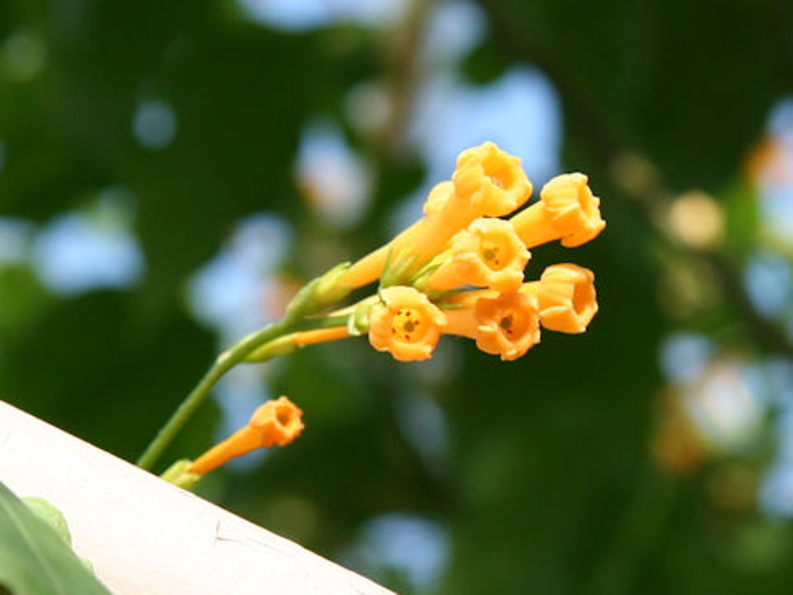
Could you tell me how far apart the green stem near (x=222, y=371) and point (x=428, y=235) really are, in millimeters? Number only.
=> 41
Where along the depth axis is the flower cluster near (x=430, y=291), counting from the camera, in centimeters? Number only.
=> 30.9
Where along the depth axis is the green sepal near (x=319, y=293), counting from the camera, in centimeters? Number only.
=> 32.4
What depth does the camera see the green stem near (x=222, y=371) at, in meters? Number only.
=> 0.313
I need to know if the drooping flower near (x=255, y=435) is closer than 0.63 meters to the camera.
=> yes
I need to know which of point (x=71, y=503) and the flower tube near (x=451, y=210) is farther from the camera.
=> flower tube near (x=451, y=210)
